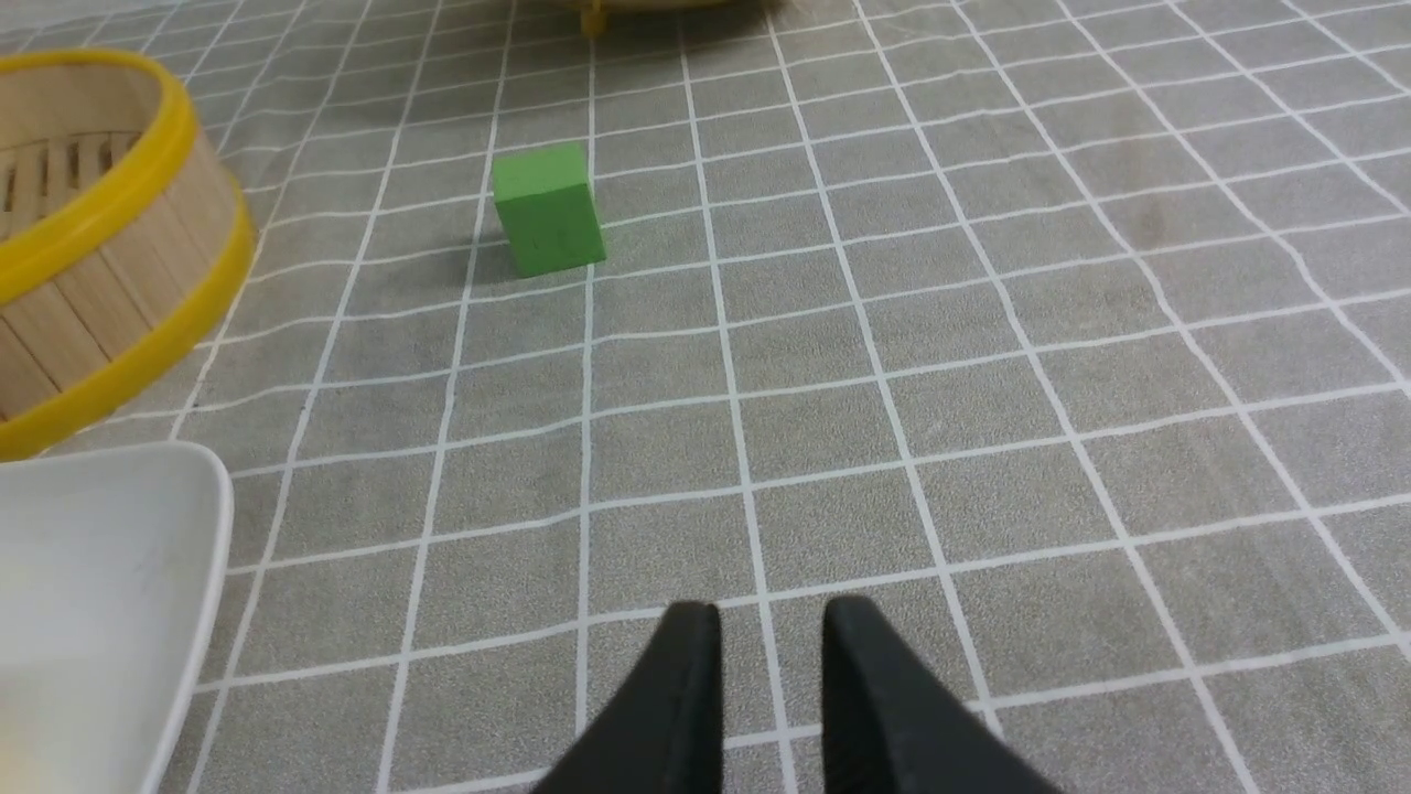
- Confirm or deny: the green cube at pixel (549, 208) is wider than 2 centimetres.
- Yes
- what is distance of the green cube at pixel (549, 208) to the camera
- Around 37 centimetres.
